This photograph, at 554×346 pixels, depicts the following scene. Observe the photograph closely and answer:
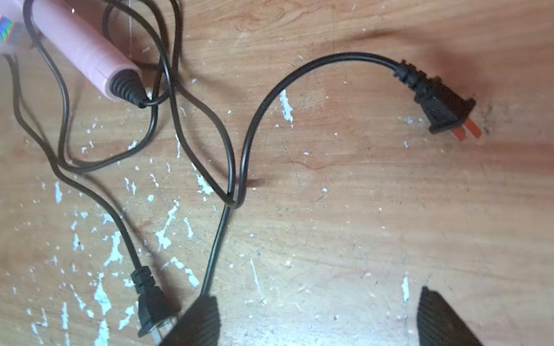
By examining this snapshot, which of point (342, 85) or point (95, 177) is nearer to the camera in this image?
point (342, 85)

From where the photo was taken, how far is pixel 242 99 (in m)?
0.264

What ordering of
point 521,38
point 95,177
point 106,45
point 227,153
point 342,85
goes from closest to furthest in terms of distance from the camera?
point 521,38
point 342,85
point 227,153
point 106,45
point 95,177

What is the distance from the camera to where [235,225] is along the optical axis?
0.263m

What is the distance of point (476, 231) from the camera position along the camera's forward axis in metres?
0.184

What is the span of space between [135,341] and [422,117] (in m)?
0.276

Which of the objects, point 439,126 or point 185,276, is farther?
point 185,276

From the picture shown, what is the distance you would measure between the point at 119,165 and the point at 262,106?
16.0 centimetres

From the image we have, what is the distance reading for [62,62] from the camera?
0.376 metres

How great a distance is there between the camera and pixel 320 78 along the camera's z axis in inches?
9.17

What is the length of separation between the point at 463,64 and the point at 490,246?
0.101m

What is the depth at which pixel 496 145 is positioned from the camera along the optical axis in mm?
179

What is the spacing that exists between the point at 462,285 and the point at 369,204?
0.067 m

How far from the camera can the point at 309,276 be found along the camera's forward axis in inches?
9.19

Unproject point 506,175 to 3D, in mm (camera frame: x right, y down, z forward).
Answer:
(131, 2, 176)

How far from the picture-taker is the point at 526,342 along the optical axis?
6.82 inches

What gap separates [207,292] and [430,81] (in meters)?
0.211

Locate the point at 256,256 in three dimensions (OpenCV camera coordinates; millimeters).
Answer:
(-13, 54, 253)

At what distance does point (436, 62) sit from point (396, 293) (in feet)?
0.447

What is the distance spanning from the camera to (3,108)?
16.53 inches

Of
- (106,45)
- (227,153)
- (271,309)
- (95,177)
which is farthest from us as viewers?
(95,177)

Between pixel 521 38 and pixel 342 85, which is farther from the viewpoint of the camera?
pixel 342 85

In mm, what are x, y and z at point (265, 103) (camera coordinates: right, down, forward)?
(-8, -48, 240)
